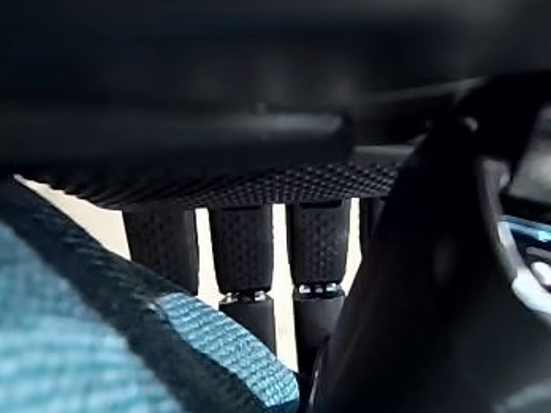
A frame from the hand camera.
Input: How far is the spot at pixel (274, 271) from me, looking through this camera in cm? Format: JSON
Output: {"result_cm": 13.7}
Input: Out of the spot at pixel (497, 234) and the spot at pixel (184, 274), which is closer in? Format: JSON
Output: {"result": "spot at pixel (497, 234)"}
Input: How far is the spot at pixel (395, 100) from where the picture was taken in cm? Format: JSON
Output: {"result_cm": 6.2}
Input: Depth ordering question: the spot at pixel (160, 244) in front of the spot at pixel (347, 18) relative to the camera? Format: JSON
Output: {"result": false}
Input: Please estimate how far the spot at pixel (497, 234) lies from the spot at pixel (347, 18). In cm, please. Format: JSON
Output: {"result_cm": 2.8}
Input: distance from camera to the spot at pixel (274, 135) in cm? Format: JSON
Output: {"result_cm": 6.6}
